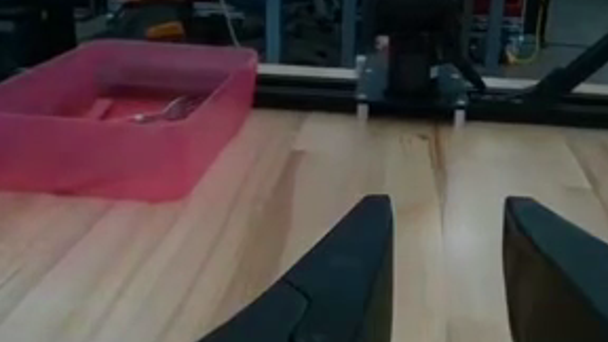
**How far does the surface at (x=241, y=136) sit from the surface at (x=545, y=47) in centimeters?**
about 313.4 cm

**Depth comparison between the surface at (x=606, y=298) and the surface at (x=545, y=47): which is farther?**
the surface at (x=545, y=47)

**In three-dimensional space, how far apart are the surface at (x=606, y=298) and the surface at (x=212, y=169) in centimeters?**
about 56.3 cm

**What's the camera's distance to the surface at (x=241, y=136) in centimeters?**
about 70.0 cm

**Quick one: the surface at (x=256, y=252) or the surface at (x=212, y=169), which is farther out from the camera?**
the surface at (x=212, y=169)

